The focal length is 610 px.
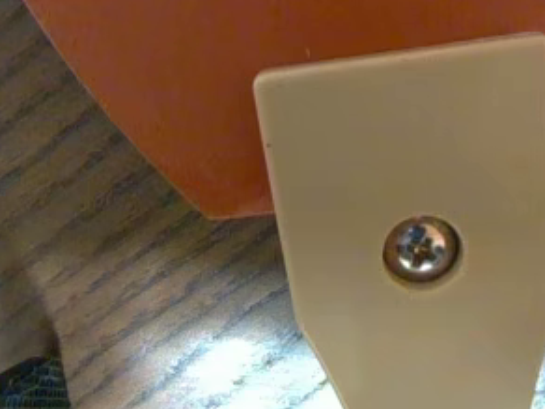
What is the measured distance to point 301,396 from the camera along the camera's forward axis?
0.10 m

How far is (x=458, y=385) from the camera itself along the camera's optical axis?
74mm

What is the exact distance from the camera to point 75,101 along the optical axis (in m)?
0.09

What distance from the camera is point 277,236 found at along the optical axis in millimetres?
90

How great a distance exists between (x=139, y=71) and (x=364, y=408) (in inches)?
1.94

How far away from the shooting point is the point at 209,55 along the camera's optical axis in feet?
0.22

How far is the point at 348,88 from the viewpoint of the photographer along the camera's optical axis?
64mm

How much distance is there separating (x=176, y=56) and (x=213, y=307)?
41mm

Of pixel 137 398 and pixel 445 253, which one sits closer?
pixel 445 253

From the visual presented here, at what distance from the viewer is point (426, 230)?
0.07 meters

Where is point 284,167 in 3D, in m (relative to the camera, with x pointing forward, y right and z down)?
(0.067, 0.002, -0.004)

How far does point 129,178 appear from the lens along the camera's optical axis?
9.0 cm

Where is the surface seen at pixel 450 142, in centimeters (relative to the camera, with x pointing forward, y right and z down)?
(6.4, 1.9, -0.7)

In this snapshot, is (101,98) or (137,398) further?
(137,398)

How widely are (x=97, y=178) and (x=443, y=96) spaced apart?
52 millimetres

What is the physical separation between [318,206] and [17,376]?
51 mm

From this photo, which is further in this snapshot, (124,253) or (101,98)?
(124,253)

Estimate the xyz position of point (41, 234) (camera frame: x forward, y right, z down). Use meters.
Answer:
(0.095, -0.034, 0.004)

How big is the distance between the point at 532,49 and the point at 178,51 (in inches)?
1.51

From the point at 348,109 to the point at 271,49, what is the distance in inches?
0.44

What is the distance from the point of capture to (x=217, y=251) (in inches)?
3.62
